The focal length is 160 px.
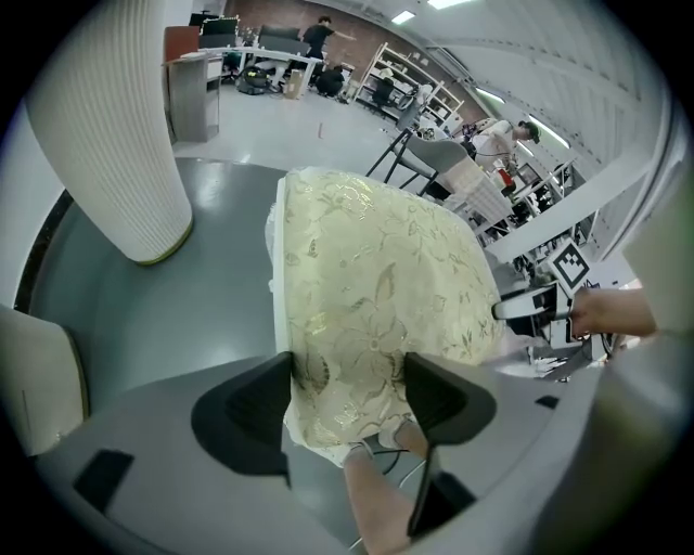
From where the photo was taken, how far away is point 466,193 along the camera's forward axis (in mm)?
1240

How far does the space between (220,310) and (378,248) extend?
47.4cm

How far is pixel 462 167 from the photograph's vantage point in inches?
50.10

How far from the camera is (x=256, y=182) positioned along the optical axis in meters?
0.59

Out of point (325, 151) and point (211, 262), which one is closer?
point (211, 262)

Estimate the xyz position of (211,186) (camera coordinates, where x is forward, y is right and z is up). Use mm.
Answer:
(494, -563, 363)

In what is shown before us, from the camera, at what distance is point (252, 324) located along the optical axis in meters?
0.40

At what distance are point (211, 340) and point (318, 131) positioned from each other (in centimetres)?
239.5

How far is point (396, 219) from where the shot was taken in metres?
0.13

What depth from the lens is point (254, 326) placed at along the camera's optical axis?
0.40 metres

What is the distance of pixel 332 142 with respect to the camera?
1.64 metres

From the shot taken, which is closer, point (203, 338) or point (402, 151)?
point (203, 338)

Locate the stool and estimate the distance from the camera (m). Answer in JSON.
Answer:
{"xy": [370, 315], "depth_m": 0.098}

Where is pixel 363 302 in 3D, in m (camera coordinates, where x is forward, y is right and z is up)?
(0.099, 0.008, -0.016)

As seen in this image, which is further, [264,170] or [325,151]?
[325,151]

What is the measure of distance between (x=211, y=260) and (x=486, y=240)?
3069 millimetres

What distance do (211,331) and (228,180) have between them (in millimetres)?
606

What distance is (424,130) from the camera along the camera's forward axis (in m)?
2.59
